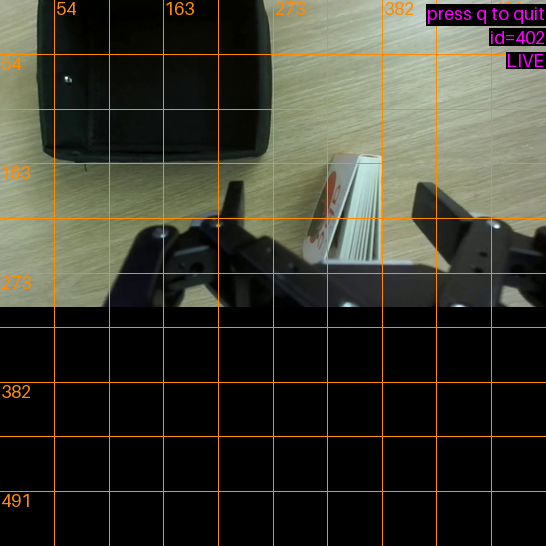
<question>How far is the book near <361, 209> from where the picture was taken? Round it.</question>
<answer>7 inches</answer>
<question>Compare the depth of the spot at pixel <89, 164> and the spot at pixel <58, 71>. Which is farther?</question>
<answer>the spot at pixel <89, 164></answer>
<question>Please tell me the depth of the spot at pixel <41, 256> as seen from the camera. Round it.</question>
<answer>12 inches</answer>
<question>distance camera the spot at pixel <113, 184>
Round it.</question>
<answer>12 inches</answer>
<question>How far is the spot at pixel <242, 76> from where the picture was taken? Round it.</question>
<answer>11 inches</answer>
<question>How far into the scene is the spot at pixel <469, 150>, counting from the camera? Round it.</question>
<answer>11 inches</answer>
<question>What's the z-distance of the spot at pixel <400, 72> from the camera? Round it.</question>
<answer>11 inches</answer>
